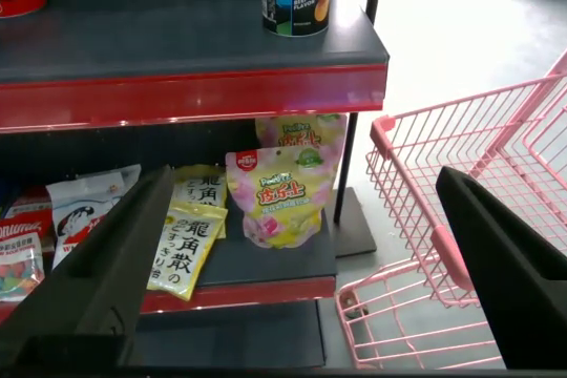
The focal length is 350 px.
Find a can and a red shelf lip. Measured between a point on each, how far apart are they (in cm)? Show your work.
Can: at (295, 17), depth ≈ 30.1 cm
Red shelf lip: at (129, 101), depth ≈ 29.0 cm
Difference in the image plane ≈ 16.0 cm
Depth difference = 30.1 − 29.0 = 1.1 cm
Total distance = √(difference in the image plane² + depth difference²) = √(16.0² + 1.1²) = 16.0 cm
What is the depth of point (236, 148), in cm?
73.7
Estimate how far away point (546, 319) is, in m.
0.076
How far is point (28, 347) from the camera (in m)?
0.062
